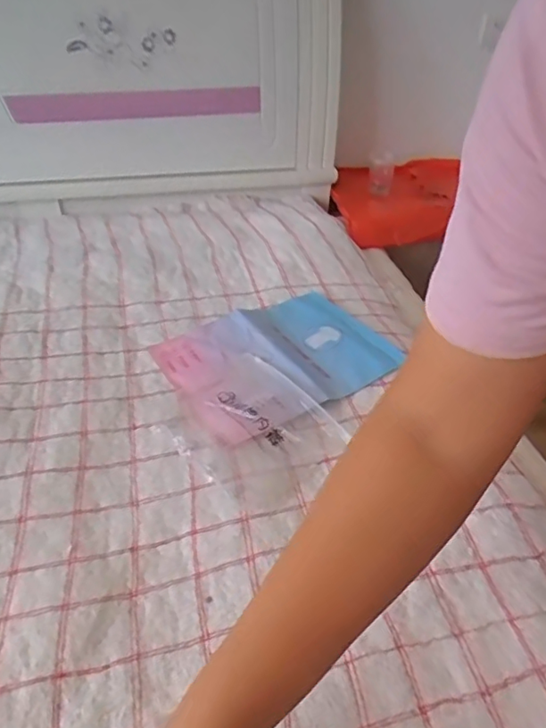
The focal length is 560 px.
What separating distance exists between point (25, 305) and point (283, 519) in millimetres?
621

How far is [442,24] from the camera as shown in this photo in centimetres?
152.4

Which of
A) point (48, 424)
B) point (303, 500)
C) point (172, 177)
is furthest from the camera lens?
point (172, 177)

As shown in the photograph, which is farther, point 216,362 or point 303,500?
point 216,362

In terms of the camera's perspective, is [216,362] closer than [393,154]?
Yes

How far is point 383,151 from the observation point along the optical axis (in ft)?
4.66

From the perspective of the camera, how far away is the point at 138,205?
4.347ft

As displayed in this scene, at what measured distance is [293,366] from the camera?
2.880 feet

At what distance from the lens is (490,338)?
0.27 meters

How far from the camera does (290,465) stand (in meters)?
0.73

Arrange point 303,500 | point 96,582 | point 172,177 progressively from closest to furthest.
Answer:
1. point 96,582
2. point 303,500
3. point 172,177

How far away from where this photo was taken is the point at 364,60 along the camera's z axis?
1351mm

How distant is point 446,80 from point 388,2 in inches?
9.76

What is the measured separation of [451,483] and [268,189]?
1194 mm

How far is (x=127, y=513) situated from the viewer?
26.45 inches

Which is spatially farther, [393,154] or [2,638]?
[393,154]

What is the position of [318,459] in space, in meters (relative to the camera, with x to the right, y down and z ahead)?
(0.059, 0.126, 0.736)

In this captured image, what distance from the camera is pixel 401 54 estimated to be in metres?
1.42

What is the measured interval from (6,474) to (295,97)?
1090 mm

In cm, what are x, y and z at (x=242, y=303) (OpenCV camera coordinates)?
(-5.8, -11.3, 104.5)

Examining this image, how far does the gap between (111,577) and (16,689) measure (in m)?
0.13

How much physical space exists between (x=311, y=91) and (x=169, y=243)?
1.724ft

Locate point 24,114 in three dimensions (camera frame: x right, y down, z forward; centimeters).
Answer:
(-47.8, -48.0, 107.4)
